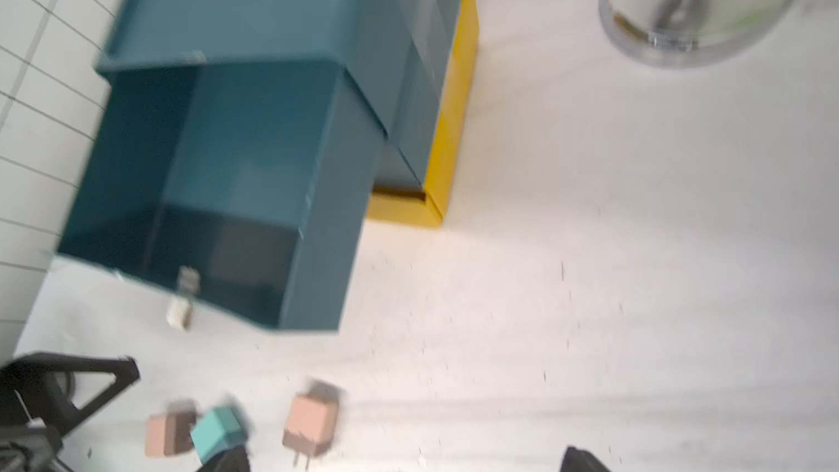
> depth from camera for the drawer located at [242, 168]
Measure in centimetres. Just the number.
26.4
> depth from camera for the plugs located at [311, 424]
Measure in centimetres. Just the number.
34.9
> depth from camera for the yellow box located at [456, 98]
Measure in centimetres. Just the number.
35.4
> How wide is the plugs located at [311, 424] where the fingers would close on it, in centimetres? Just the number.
4.6
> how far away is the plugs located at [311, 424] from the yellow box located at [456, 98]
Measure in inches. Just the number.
12.5
